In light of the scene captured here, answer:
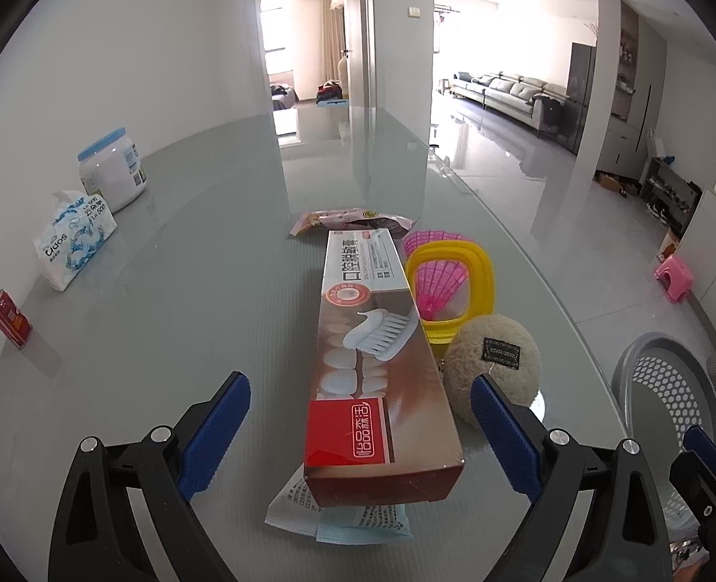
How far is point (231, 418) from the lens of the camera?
0.088 meters

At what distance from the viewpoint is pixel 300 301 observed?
0.805ft

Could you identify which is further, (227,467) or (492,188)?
(492,188)

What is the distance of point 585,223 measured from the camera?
1.702 meters

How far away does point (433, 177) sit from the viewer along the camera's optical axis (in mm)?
409

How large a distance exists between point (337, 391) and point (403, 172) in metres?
0.393

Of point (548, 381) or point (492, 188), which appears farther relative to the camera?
point (492, 188)

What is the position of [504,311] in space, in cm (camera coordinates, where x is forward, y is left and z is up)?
(22.8, -12.7, -1.7)

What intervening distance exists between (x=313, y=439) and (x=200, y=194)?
0.468m

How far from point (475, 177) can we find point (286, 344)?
2.370 m

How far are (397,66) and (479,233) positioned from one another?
79.67 inches

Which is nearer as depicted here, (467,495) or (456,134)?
(467,495)

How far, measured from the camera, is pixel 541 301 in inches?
9.22

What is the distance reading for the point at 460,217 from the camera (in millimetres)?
330

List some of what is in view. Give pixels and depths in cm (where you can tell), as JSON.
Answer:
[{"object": "pink snack wrapper", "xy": [355, 218], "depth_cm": 27.6}, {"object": "pink shell-shaped toy", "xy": [436, 271], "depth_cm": 22.0}, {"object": "bin", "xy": [667, 405]}, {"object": "small red can", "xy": [8, 320]}, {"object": "white jar", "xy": [112, 170]}, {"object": "tissue pack", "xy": [75, 239]}]

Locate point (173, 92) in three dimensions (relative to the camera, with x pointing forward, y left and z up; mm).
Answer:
(1129, 1074, 1152)

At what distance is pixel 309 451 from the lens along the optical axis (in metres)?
0.083

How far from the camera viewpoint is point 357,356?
11.9 centimetres
